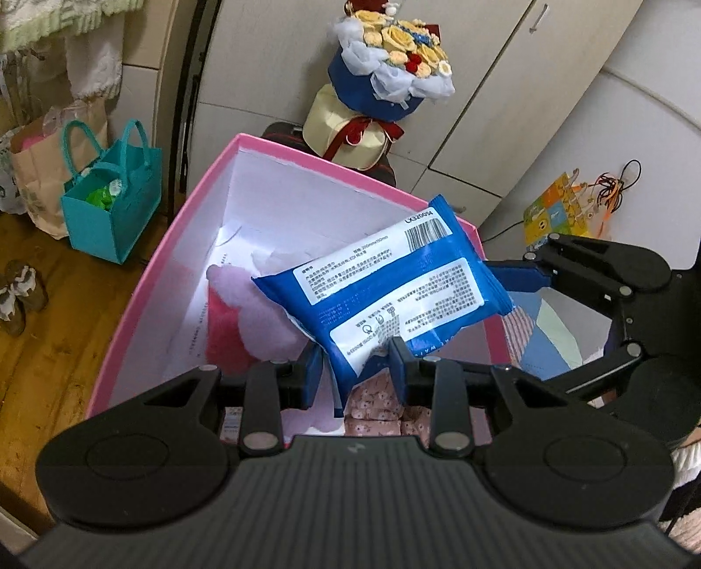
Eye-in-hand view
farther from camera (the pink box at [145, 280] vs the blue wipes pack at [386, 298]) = blue wipes pack
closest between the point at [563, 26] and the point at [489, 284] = point at [489, 284]
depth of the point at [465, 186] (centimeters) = 104.0
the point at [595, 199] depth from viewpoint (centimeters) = 68.2
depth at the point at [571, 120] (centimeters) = 83.8
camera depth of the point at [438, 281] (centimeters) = 16.7
